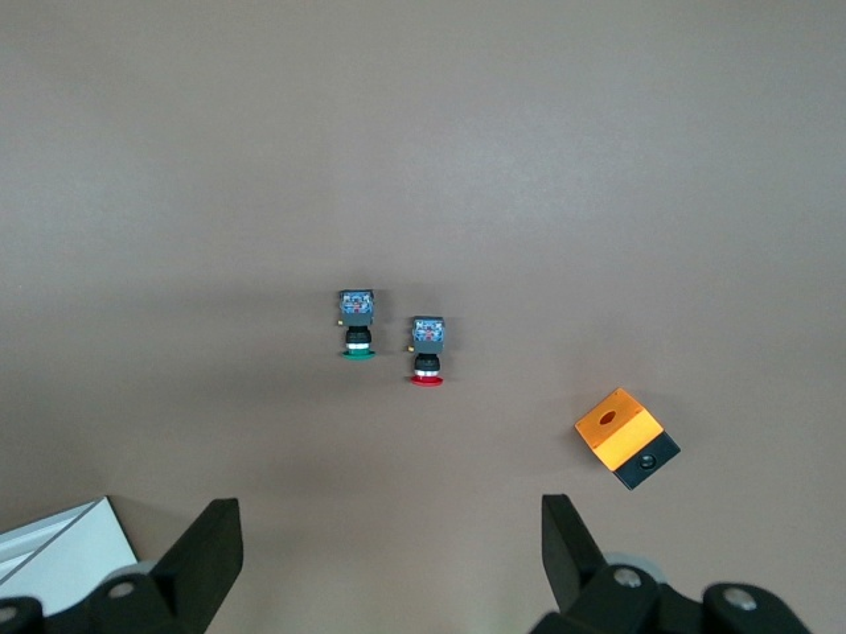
Can the hand, opened 2 in, get around the orange block at (617, 428)? Return a boolean.
=> false
